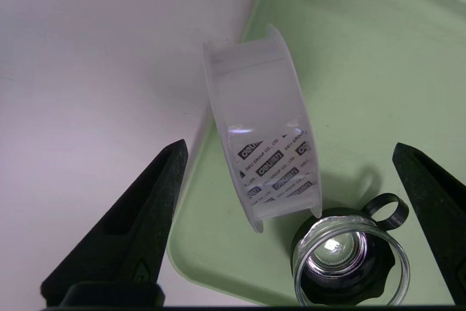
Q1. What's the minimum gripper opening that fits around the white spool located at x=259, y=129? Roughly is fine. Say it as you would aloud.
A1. Four centimetres

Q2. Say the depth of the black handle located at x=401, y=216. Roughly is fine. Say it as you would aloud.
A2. Nineteen centimetres

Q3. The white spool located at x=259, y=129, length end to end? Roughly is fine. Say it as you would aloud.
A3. Eight centimetres

